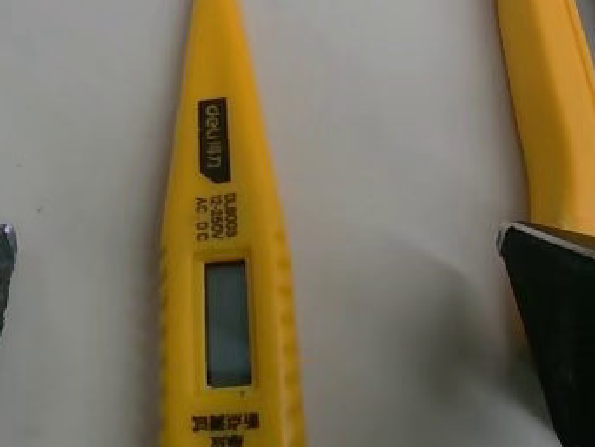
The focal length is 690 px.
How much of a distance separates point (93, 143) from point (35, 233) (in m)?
0.018

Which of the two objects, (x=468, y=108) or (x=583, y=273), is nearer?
(x=583, y=273)

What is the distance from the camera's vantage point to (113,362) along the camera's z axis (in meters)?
0.095

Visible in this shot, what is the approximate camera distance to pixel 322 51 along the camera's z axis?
0.396 ft

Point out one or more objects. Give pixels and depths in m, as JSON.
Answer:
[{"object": "knife", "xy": [583, 66], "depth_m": 0.122}, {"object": "pen", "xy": [227, 329], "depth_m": 0.092}]

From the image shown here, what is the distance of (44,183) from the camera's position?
0.342 feet

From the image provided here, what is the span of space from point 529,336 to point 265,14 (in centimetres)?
7.0

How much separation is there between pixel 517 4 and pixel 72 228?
0.090 m

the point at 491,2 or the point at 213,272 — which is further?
the point at 491,2

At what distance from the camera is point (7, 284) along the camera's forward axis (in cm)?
9.4

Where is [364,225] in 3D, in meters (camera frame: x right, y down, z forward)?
(0.010, 0.000, 0.108)

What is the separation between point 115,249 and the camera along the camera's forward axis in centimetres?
10.2

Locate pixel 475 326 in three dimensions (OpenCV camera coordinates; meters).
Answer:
(0.027, 0.016, 0.106)

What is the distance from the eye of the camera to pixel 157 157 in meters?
0.109

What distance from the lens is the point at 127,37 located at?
0.386ft

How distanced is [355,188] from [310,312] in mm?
22

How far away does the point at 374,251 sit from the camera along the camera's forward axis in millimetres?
107
